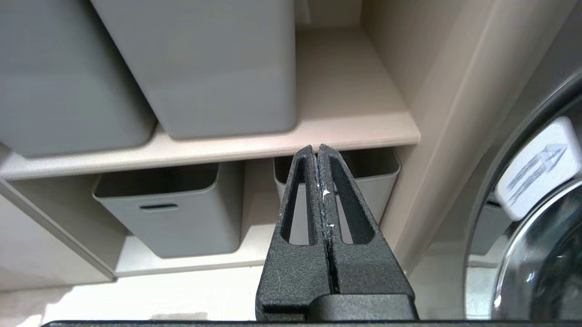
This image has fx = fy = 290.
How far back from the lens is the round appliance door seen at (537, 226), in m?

Roughly 0.267m.

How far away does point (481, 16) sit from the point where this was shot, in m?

Roughly 0.318m.

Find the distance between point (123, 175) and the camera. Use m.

Roughly 0.682m.

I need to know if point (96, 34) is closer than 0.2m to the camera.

No.

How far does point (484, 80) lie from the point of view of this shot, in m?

Roughly 0.356m.

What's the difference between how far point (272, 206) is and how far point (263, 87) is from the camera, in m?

Roughly 0.466m.

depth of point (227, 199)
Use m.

Roughly 0.674m.

